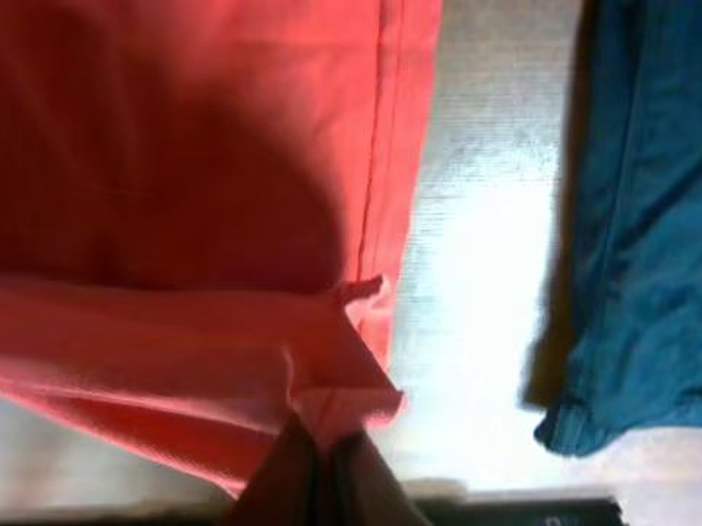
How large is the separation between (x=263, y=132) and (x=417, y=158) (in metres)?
0.055

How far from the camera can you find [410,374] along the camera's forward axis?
0.801ft

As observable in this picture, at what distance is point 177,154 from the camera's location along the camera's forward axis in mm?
161

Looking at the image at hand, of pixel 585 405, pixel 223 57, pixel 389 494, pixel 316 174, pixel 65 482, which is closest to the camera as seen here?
pixel 389 494

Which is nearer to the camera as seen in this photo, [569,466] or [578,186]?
[578,186]

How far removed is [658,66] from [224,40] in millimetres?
128

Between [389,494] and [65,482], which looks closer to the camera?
[389,494]

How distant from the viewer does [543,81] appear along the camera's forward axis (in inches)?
6.40

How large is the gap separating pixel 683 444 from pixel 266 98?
31.9cm

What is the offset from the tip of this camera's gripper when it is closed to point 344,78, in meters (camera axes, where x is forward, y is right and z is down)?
(0.056, 0.004, -0.093)

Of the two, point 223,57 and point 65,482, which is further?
point 65,482

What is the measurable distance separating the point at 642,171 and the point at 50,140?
198mm

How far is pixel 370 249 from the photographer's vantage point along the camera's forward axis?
187mm

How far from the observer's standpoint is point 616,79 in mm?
150

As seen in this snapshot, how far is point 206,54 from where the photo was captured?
0.473ft

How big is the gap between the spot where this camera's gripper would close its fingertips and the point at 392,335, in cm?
13.5

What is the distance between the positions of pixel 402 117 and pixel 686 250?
109mm

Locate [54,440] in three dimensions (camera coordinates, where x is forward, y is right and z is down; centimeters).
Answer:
(26.0, -17.0, 10.2)

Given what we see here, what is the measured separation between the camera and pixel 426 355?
0.237 metres

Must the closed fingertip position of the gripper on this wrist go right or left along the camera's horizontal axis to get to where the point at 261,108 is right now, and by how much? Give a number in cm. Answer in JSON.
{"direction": "left", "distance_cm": 2.3}

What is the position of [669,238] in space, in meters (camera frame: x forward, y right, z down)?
(0.167, 0.108, -0.008)

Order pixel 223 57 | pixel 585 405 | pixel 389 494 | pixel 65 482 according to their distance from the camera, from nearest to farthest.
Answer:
1. pixel 389 494
2. pixel 223 57
3. pixel 585 405
4. pixel 65 482

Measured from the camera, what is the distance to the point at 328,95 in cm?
15.3

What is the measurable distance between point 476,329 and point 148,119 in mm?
167

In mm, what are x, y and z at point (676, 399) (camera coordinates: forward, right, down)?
(231, 152, 64)

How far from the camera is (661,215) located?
0.163 meters

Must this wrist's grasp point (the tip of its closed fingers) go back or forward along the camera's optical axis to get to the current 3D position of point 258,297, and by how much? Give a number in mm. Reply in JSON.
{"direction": "forward", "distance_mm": 89}
